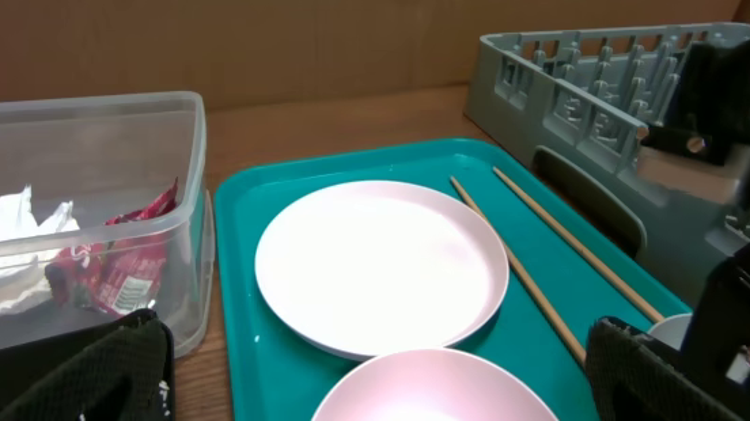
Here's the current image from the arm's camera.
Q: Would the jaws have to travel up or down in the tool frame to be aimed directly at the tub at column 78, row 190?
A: Move down.
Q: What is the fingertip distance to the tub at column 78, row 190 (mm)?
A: Something like 380 millimetres.
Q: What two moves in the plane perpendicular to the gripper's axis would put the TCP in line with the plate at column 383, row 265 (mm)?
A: Shift 5 millimetres right and 141 millimetres down.
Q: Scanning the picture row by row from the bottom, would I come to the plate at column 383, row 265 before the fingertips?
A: No.
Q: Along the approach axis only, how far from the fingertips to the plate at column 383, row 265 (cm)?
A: 20.8 centimetres forward.
